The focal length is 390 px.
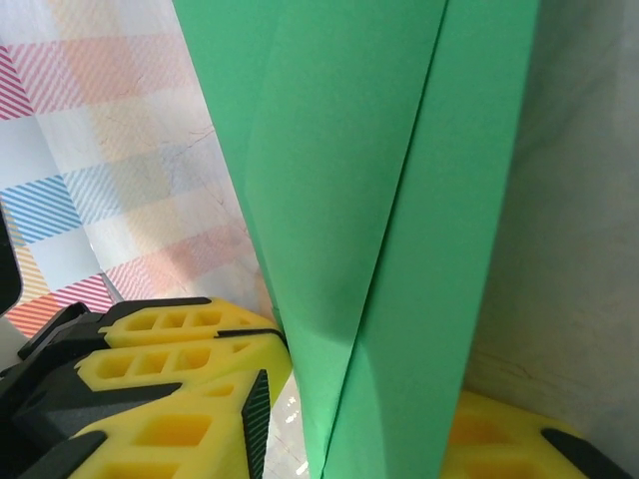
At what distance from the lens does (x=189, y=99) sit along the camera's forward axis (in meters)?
0.127

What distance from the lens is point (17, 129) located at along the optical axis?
0.534 metres

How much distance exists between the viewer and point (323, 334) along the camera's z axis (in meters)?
0.096

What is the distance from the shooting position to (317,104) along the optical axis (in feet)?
0.228

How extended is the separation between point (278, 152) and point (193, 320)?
0.275 feet

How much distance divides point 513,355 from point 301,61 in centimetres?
6.3

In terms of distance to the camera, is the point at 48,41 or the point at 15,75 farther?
the point at 15,75

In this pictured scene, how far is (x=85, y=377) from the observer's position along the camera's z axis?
117 mm

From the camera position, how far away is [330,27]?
0.061 m

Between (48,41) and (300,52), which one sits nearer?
(300,52)

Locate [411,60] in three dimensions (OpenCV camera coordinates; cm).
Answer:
(1.3, -2.4, 5.3)

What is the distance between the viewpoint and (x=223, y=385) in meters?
0.081

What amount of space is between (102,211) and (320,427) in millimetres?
339

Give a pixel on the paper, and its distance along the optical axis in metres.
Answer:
(399,200), 0.061 metres

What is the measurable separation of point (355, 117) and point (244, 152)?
0.133 feet

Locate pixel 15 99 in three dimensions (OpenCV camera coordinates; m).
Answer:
(-0.402, -0.191, 0.522)

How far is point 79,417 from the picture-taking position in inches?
4.17

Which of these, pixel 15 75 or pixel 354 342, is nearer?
pixel 354 342
